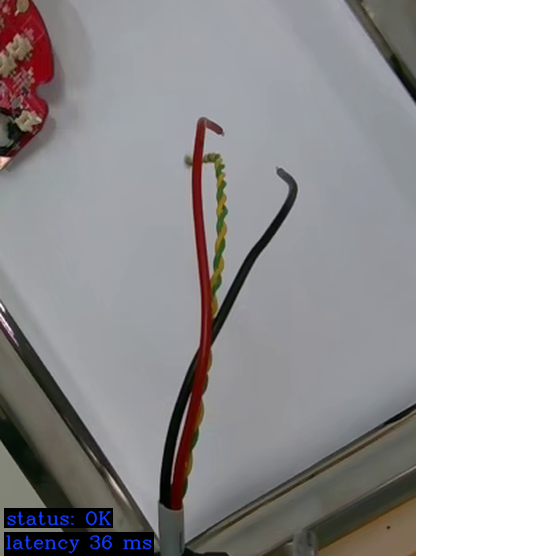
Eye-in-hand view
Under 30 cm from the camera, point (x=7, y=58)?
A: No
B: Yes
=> B: Yes
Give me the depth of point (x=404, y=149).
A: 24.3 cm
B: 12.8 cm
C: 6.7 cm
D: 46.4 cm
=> A: 24.3 cm
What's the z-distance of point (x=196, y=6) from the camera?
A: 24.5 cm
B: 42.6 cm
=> A: 24.5 cm
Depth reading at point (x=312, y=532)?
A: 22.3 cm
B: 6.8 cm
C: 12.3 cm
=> A: 22.3 cm
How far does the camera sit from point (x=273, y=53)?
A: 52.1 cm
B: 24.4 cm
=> B: 24.4 cm
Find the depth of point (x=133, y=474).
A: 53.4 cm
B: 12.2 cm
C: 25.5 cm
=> C: 25.5 cm
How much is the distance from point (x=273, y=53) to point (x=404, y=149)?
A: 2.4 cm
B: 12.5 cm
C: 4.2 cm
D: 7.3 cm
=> D: 7.3 cm
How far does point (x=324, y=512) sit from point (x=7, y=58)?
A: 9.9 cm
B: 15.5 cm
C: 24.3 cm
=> C: 24.3 cm
